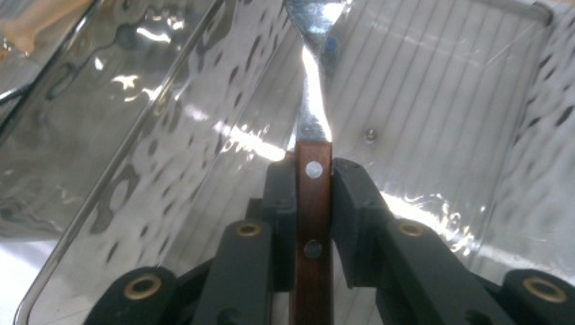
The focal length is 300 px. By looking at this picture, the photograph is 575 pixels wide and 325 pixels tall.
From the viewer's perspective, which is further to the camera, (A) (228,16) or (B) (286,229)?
(A) (228,16)

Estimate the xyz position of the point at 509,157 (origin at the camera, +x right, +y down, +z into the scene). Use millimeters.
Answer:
(123, -3, 162)

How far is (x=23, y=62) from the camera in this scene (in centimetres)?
18.9

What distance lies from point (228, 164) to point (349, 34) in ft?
0.37

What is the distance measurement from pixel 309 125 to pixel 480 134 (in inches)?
5.12

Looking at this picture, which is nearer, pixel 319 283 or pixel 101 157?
pixel 319 283

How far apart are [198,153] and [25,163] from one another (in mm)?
65

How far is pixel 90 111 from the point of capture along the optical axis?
0.414 ft

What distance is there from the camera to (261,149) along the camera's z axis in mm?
171

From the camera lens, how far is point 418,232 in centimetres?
6.5

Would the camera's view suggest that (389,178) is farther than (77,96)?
Yes

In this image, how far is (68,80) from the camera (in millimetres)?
111

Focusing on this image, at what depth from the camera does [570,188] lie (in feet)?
0.38

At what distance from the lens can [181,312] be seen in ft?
0.18

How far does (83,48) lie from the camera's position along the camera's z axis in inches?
4.37

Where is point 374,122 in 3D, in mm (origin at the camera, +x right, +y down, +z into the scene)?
(51, -23, 173)

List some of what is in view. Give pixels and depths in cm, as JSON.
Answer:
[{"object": "utensil", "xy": [312, 115], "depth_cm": 9.3}]

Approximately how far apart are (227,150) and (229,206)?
1.25 inches
